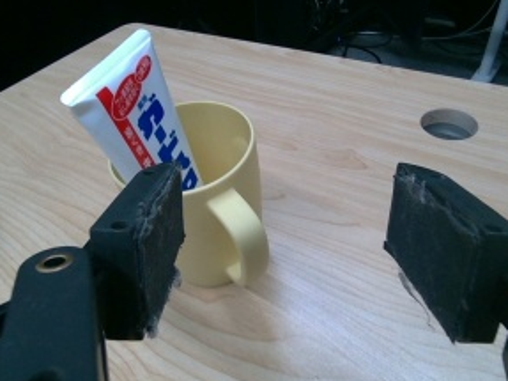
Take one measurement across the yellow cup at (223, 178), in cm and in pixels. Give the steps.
Actual size ≈ 11.9 cm
Edges: (223, 105), (223, 284)
Apparent size = 284 - 105 = 179 px
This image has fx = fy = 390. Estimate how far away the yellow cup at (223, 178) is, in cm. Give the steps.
Depth = focal length * actual size / apparent size = 390 * 11.9 / 179 = 25.9 cm
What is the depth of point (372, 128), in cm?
36.9
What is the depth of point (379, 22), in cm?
188.3
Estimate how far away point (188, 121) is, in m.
0.260
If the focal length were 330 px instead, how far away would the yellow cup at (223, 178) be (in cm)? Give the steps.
Depth = focal length * actual size / apparent size = 330 * 11.9 / 179 = 21.9 cm
